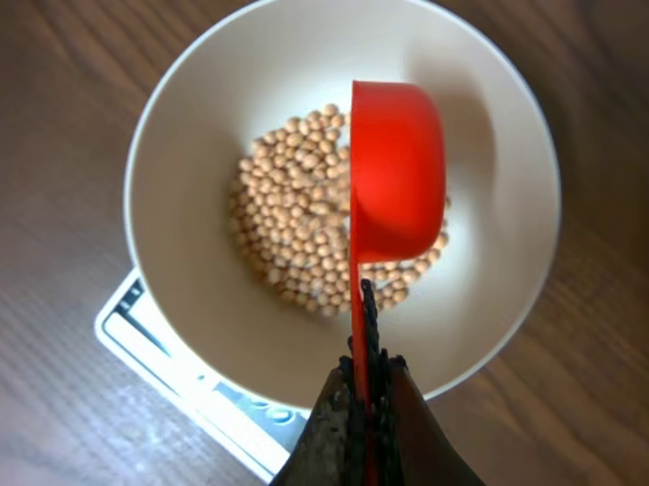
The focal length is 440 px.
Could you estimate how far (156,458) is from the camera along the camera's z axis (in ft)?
0.899

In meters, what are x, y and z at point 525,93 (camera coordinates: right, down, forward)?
(0.077, -0.057, 0.162)

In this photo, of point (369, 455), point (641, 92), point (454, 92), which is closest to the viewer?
point (369, 455)

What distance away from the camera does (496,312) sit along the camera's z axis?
0.576 ft

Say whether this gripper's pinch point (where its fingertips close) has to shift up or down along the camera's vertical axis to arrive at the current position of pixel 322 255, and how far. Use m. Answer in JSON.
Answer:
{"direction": "up", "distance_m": 0.028}

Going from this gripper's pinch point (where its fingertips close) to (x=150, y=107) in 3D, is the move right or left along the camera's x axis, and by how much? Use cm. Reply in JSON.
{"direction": "left", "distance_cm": 7.3}

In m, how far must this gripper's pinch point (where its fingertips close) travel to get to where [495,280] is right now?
0.116

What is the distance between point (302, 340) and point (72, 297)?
15.8 centimetres

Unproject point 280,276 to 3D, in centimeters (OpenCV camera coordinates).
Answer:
(-2.2, 1.7, 22.6)

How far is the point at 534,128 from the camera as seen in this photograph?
0.540ft

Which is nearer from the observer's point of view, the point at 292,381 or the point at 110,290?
the point at 292,381

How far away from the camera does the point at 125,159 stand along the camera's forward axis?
0.910ft

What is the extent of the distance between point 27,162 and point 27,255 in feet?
0.188

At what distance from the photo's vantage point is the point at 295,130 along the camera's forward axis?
22.7 cm

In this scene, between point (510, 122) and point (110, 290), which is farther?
point (110, 290)

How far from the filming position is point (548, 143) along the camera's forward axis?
0.161 m

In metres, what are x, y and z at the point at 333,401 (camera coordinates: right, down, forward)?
(0.002, 0.027, 0.076)

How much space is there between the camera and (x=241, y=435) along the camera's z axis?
25.6cm

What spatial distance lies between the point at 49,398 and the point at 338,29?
10.65 inches

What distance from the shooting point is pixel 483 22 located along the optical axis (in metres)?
0.267

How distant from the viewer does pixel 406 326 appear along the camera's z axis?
0.698ft

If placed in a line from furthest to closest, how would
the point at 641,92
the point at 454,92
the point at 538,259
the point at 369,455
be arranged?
the point at 641,92, the point at 454,92, the point at 538,259, the point at 369,455

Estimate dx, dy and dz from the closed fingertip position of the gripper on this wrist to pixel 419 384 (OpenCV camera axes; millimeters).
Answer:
(31, 22, 77)

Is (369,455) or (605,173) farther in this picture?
(605,173)

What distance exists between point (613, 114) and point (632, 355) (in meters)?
0.152

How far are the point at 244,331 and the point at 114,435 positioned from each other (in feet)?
0.470

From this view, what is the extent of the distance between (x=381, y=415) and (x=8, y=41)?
33.0 cm
